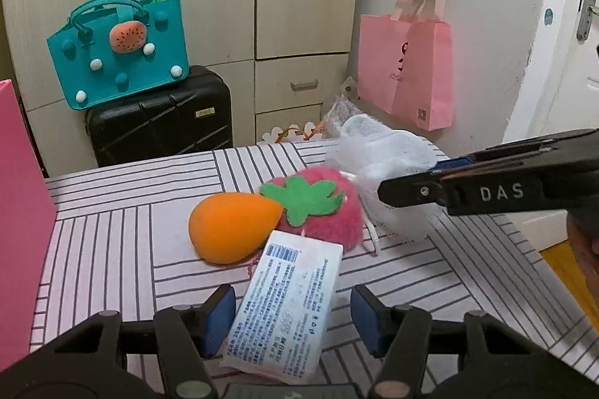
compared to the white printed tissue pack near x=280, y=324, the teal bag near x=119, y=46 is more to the left in this shot.
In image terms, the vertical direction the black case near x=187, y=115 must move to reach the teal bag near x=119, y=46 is up.
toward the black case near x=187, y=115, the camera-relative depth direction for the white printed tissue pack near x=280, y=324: farther
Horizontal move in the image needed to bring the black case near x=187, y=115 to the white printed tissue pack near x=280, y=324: right.
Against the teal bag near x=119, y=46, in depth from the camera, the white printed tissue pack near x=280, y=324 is closer.
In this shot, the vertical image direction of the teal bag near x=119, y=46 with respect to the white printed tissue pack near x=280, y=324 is up.
